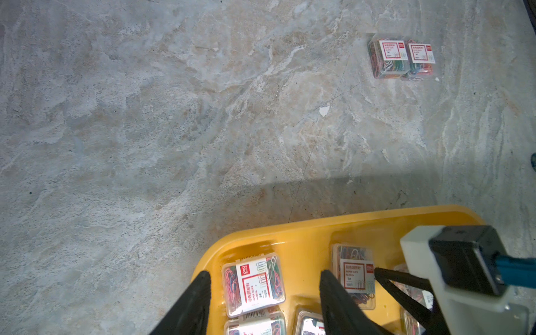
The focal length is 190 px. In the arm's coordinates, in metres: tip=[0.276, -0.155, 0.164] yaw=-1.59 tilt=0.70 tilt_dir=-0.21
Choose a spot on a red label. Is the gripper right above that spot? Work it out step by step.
Red label: at (244, 269)
Where the gripper would land: (245, 239)
Gap right in the image ≈ -0.001 m
Gap up in the image ≈ -0.027 m
Image right, in the arm's axes = (cos(yaw), sin(yaw)) = (cos(-1.59), sin(-1.59)) = (-0.019, -1.000)
Image up, in the arm's axes = (-sin(yaw), cos(yaw)) = (1.000, -0.019)
Move = gap right × image right + gap up × image up = -0.001 × (-0.019, -1.000) + (-0.027) × (1.000, -0.019) = (-0.027, 0.002) m
Target = tip + move = (0.276, -0.155) + (-0.027, 0.002) = (0.249, -0.153) m
Distance to move = √((-0.027)² + 0.002²) = 0.027 m
Lined up (within 0.02 m)? 0.027 ≥ 0.02, so no
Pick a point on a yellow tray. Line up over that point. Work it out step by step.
Yellow tray: at (300, 241)
Where the gripper would land: (245, 239)
Gap right in the image ≈ 0.074 m
Gap up in the image ≈ -0.004 m
Image right, in the arm's axes = (cos(yaw), sin(yaw)) = (cos(-1.59), sin(-1.59)) = (-0.019, -1.000)
Image up, in the arm's axes = (-sin(yaw), cos(yaw)) = (1.000, -0.019)
Move = gap right × image right + gap up × image up = 0.074 × (-0.019, -1.000) + (-0.004) × (1.000, -0.019) = (-0.005, -0.074) m
Target = tip + move = (0.276, -0.155) + (-0.005, -0.074) = (0.271, -0.229) m
Distance to move = √((-0.005)² + (-0.074)²) = 0.074 m
Lined up already (within 0.02 m)? 0.074 ≥ 0.02, so no
